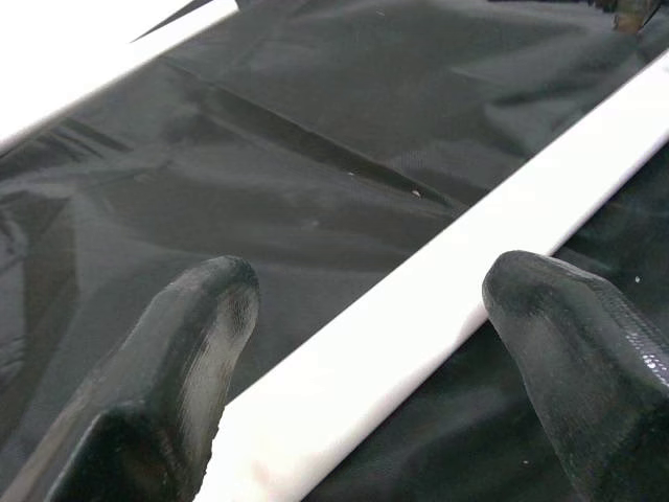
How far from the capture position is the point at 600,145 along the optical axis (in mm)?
174

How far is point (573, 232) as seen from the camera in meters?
0.157

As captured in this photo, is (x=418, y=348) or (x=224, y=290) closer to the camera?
(x=224, y=290)

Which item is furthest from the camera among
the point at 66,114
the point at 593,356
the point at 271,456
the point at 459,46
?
the point at 66,114

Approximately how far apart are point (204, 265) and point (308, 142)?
0.589ft

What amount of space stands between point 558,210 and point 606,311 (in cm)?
10.3

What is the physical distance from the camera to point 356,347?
0.430ft

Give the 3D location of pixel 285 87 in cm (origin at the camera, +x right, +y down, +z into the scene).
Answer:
(-3.9, -11.5, 30.7)

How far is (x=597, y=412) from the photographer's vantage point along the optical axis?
0.064 metres

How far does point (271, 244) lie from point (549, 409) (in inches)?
5.89

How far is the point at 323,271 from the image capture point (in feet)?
0.607

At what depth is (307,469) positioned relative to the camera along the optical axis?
11.9cm

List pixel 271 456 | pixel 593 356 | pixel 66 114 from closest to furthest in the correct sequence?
pixel 593 356
pixel 271 456
pixel 66 114

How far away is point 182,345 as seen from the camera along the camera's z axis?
6.4 centimetres

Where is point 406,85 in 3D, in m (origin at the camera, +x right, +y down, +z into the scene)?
(0.040, -0.099, 0.261)

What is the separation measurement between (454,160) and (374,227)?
0.173ft

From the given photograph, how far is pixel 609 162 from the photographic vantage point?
0.167 metres

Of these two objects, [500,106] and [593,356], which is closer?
[593,356]

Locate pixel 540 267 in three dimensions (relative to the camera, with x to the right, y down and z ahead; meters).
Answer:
(0.040, 0.004, 0.085)

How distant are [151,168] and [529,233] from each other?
249mm

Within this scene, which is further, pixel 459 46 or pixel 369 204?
pixel 459 46

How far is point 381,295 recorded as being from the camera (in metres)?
0.140
